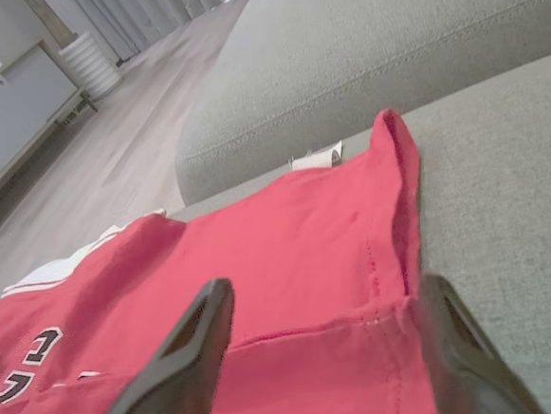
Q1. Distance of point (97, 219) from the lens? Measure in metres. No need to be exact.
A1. 1.67 metres

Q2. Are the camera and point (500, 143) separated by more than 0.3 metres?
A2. no

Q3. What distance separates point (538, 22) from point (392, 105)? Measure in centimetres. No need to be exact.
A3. 15 centimetres

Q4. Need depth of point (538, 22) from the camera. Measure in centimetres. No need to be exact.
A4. 42 centimetres

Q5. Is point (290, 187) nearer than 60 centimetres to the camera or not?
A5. yes

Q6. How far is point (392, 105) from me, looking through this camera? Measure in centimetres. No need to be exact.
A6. 48 centimetres

